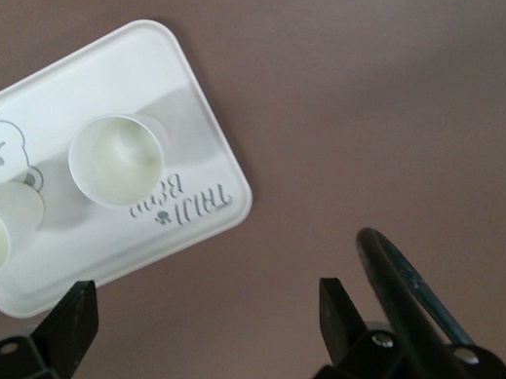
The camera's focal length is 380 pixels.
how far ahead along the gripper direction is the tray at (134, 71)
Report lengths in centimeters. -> 21.2 centimeters.
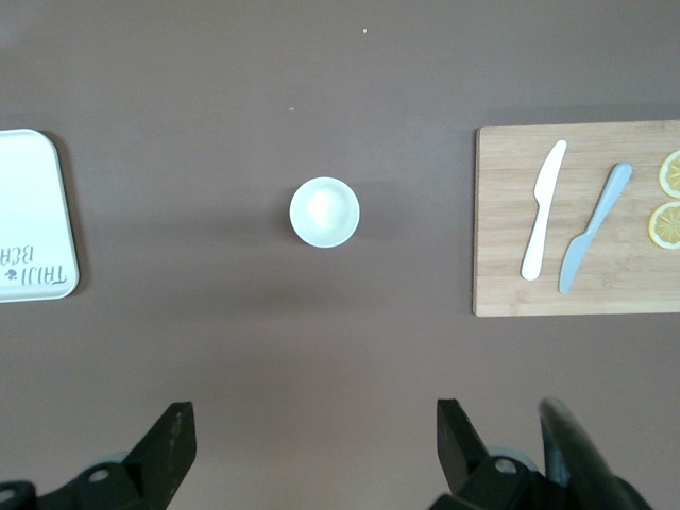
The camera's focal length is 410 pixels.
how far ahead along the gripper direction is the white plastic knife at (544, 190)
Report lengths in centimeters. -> 34.5 centimeters.
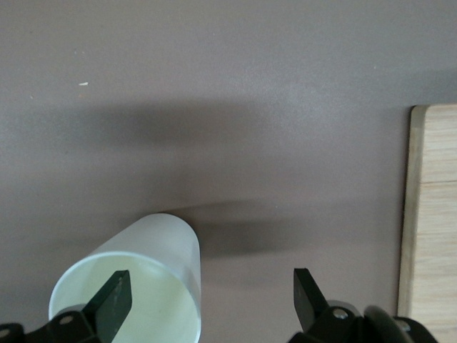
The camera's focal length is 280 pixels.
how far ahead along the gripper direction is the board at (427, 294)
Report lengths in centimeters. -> 3.3 centimeters.
